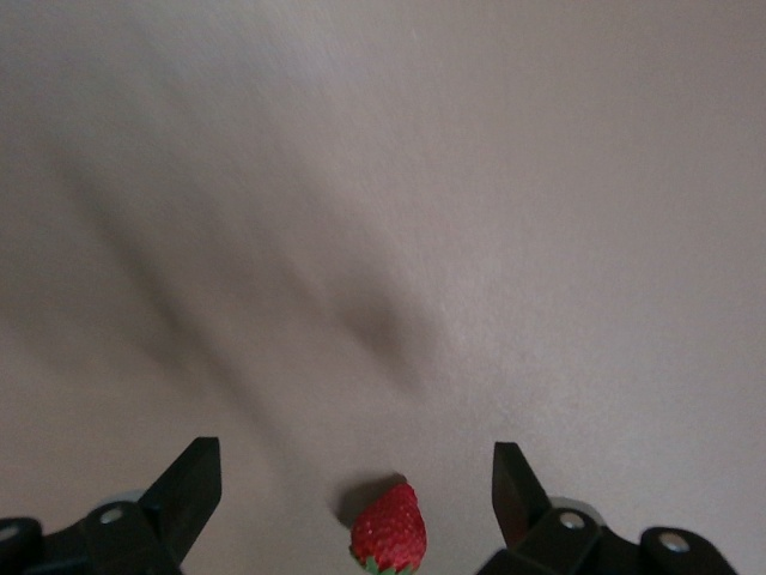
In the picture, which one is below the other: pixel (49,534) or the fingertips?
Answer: Pixel (49,534)
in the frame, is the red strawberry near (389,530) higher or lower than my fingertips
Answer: Lower
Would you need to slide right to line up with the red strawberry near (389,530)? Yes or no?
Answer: Yes
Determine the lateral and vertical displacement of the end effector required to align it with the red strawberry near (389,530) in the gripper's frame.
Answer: Right by 11 mm and down by 36 mm
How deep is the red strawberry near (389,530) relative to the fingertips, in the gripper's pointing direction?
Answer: 20 mm
